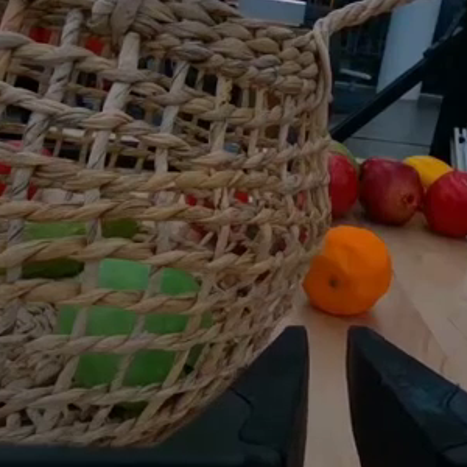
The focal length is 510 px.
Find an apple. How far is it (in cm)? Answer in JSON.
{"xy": [389, 181], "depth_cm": 62.5}
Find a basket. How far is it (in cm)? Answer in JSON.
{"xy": [41, 115], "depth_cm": 10.3}
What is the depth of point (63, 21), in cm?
10.3
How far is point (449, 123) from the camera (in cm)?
75.1
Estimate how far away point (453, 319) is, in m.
0.446
